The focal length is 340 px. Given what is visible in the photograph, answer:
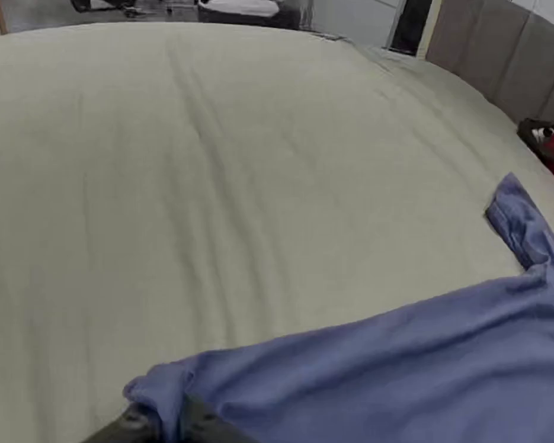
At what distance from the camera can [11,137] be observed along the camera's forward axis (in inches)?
9.31

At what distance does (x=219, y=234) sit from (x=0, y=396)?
159 millimetres

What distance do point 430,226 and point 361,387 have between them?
18.5 cm

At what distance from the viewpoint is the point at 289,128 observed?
0.357m

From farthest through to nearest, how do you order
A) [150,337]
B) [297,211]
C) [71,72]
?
[71,72]
[297,211]
[150,337]

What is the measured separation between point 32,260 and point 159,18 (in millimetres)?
3154

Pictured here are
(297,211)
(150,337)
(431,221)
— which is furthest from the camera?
(431,221)

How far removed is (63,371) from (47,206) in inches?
4.79

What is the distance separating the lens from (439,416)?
0.163 metres

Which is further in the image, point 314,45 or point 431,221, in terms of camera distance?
point 314,45

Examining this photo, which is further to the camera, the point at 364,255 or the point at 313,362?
the point at 364,255

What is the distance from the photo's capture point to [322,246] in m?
0.236

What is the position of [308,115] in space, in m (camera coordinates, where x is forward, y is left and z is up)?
(0.399, -0.043, 0.126)

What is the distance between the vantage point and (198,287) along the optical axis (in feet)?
0.592

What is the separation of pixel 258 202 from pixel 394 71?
27.54 inches

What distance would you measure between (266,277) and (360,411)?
0.094 m

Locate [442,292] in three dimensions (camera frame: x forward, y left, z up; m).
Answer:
(0.242, -0.130, -0.049)

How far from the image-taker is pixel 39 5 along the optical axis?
297.0 cm

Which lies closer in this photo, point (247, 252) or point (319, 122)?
point (247, 252)

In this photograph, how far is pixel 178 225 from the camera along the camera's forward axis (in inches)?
8.26

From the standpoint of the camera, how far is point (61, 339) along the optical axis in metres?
0.132

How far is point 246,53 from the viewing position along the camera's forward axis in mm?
559

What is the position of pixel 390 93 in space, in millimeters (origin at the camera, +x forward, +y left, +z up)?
(595, -223, 233)
